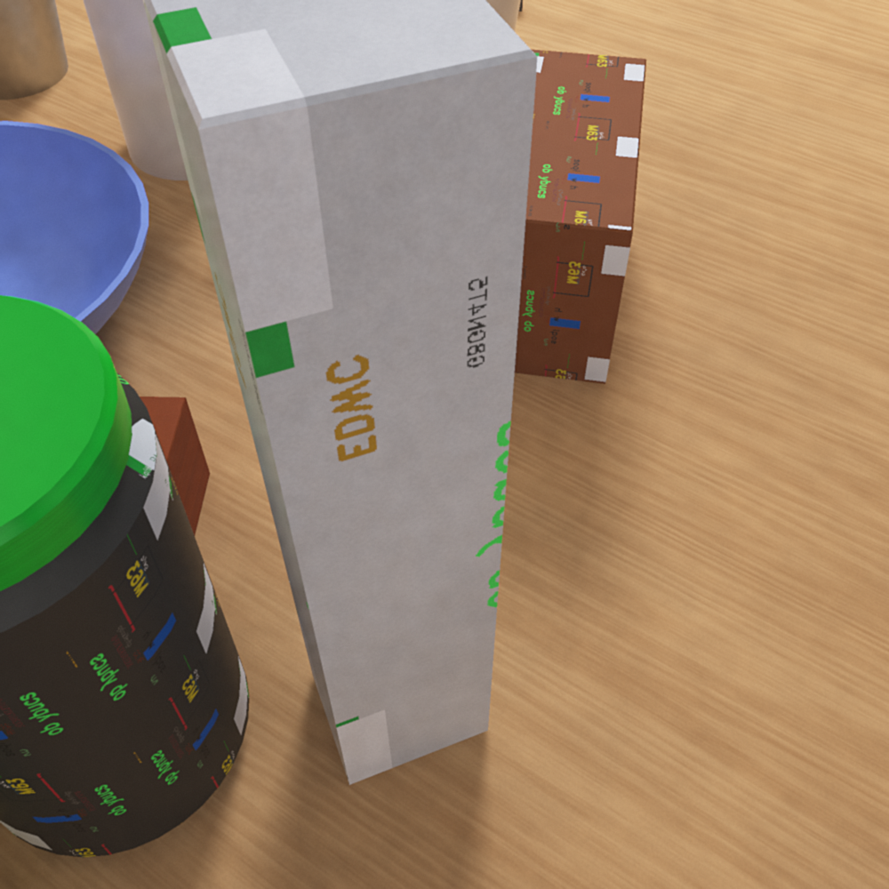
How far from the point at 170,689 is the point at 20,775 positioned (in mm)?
37

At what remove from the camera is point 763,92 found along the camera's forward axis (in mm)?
524

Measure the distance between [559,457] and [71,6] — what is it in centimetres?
45.9

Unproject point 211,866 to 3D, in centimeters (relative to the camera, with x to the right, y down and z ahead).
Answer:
(-6.6, 11.9, 26.5)

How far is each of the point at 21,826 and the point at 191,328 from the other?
0.717 ft

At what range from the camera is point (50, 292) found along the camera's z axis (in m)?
0.414

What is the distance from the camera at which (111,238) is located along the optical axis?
41.3cm

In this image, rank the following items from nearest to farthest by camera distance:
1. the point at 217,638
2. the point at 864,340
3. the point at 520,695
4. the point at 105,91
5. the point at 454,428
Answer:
the point at 454,428 → the point at 217,638 → the point at 520,695 → the point at 864,340 → the point at 105,91

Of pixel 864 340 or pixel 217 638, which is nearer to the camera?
pixel 217 638

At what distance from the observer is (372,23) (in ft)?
0.417

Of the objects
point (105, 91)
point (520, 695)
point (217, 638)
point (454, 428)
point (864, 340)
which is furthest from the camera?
point (105, 91)

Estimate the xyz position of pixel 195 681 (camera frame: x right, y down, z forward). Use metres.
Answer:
(-0.062, 0.059, 0.236)

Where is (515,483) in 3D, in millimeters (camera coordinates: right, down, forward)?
(26, 14, 351)

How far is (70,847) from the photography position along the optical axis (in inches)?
10.03

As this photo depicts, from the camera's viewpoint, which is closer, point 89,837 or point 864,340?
point 89,837

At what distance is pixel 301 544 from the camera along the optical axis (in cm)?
18.1

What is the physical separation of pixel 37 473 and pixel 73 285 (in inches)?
10.69

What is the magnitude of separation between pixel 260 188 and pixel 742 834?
0.234 metres

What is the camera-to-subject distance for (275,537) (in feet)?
1.102

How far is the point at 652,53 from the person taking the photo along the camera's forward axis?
55.1 centimetres

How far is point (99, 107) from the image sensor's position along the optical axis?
518mm

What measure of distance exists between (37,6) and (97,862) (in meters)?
0.435
